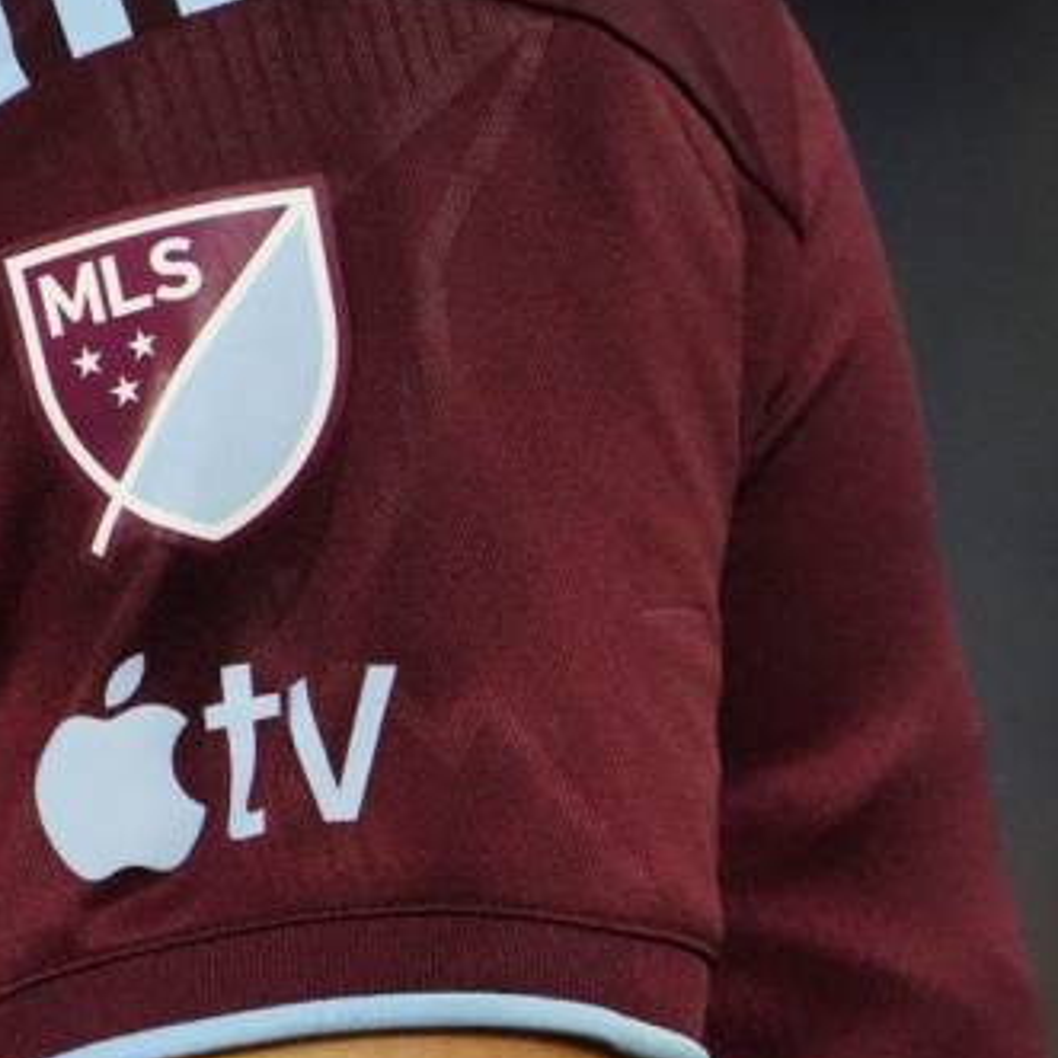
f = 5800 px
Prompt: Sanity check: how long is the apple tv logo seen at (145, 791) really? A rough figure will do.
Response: about 68 mm

